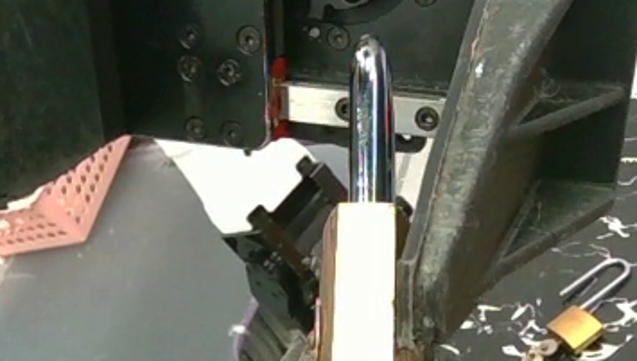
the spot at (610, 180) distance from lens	6.3 inches
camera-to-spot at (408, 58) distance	7.4 inches
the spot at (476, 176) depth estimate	4.5 inches
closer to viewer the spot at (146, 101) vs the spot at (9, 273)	the spot at (146, 101)
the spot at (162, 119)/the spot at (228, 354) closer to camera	the spot at (162, 119)
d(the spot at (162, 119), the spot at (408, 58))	2.5 inches
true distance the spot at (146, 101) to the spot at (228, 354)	18.4 inches
